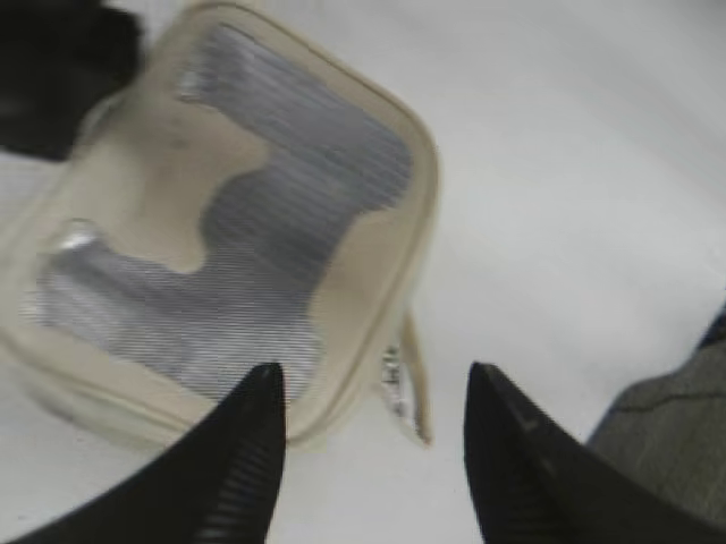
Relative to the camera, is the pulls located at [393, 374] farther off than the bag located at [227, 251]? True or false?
True.
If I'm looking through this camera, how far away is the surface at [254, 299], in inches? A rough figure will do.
Estimated at 9 in.
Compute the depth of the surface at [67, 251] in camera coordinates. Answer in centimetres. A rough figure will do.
The depth is 22 cm.
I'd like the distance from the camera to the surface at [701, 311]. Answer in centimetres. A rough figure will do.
I'd estimate 41 cm.
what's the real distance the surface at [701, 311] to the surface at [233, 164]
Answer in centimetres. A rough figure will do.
~35 cm
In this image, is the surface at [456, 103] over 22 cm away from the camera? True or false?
True.
